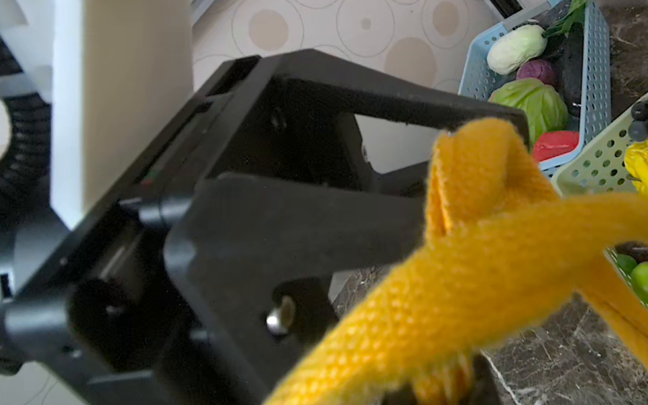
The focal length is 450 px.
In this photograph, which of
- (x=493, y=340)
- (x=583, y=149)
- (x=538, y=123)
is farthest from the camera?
(x=538, y=123)

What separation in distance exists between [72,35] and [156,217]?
37 mm

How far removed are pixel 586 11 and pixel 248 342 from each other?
1.850ft

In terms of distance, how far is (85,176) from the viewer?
115 millimetres

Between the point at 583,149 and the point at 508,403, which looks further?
the point at 508,403

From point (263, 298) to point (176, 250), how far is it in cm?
1.9

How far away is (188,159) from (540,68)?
0.569 meters

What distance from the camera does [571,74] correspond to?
0.504 m

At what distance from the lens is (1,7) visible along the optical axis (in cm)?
11.0

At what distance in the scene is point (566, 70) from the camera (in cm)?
51.7

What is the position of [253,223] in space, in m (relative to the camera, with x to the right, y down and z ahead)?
(-0.013, 0.003, 0.098)

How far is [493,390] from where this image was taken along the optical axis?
3.25 inches

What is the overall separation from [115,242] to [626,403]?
0.406 meters

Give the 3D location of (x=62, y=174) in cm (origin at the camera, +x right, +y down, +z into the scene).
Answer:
(-5.4, -0.7, 11.6)

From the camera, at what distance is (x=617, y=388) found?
1.187 ft

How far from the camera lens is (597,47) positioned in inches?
19.27

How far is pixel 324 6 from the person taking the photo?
0.716m

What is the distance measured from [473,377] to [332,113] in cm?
8.7

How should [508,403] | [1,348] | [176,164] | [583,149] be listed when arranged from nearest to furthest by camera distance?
1. [176,164]
2. [1,348]
3. [583,149]
4. [508,403]

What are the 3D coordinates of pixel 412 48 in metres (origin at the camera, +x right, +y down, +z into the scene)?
(0.157, -0.258, 0.774)

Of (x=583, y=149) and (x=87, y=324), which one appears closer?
(x=87, y=324)

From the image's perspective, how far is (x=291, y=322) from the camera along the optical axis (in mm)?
112

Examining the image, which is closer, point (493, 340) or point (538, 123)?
point (493, 340)
